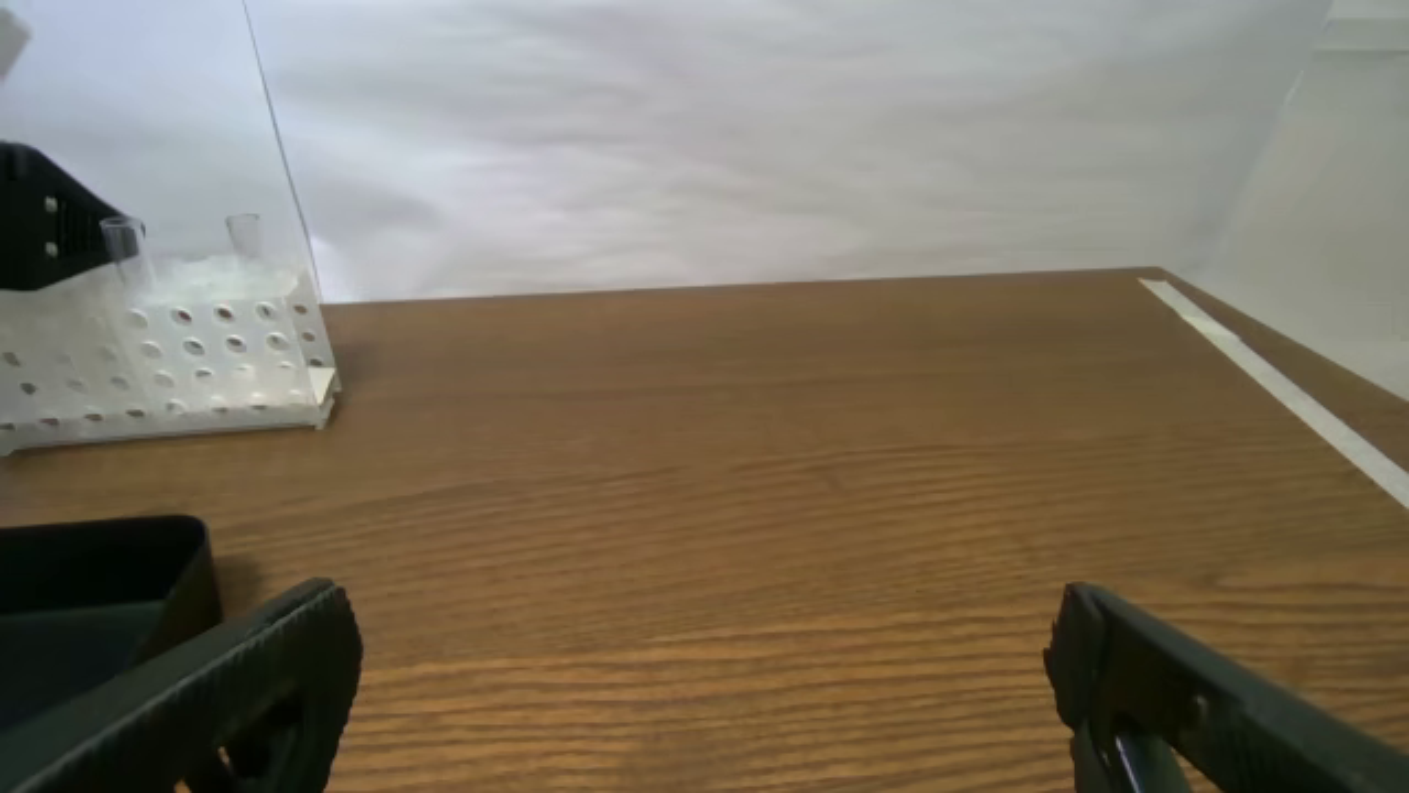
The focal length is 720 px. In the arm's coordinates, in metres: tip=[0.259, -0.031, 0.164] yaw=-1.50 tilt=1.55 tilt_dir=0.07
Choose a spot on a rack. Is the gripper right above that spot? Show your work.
Rack: at (175, 355)
Spot straight below the gripper: below the image
Error right in the image ≈ -0.304 m
Error up in the image ≈ 0.293 m
Image right, in the arm's axes = (cos(yaw), sin(yaw)) = (cos(-1.50), sin(-1.50)) = (0.071, -0.997)
Image up, in the arm's axes = (-sin(yaw), cos(yaw)) = (0.997, 0.071)
Move = error right × image right + error up × image up = -0.304 × (0.071, -0.997) + 0.293 × (0.997, 0.071) = (0.271, 0.324) m
Target = tip + move = (0.259, -0.031) + (0.271, 0.324) = (0.530, 0.293) m
Length of the move = √(0.271² + 0.324²) = 0.422 m
Lined up (within 0.02 m)? 0.422 ≥ 0.02, so no
